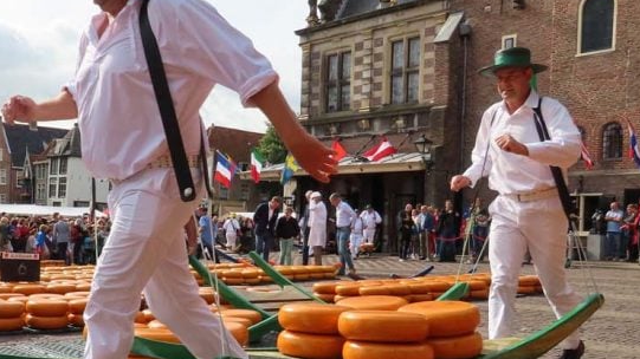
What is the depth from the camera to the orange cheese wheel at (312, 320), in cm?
402.7
